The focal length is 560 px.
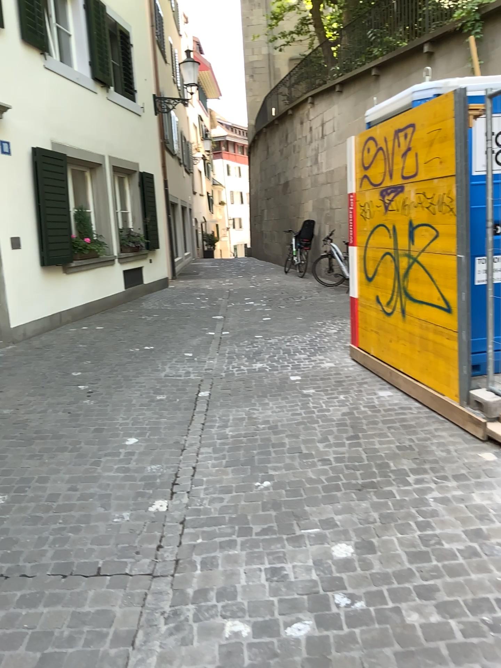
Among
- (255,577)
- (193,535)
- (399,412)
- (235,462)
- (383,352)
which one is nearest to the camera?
(255,577)

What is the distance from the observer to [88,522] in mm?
2842

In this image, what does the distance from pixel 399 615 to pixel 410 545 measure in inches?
17.8

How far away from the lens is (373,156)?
4566 millimetres

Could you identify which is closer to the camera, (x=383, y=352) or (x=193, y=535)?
(x=193, y=535)

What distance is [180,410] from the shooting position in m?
4.52

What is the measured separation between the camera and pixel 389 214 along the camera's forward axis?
452 cm

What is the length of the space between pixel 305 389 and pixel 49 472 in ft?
7.44

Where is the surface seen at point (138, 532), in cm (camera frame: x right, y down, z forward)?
(-56, 99, 274)

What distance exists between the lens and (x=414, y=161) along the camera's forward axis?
12.8ft

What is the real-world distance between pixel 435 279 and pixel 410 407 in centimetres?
99

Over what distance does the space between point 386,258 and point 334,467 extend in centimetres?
206

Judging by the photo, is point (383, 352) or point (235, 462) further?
point (383, 352)

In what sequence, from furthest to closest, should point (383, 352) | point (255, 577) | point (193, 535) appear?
point (383, 352) > point (193, 535) > point (255, 577)

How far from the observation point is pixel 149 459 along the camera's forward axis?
3.57 meters

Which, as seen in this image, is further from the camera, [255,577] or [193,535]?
[193,535]

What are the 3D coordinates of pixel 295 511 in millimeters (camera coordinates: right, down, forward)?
(221, 916, 2838)

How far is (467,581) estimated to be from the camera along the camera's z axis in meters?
2.22

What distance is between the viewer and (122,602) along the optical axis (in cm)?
225

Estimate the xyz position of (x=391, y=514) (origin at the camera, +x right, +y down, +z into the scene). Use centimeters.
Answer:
(69, 90, 274)

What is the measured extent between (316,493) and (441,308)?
1.65 meters

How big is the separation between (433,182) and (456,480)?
1910 mm

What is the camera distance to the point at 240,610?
2160mm
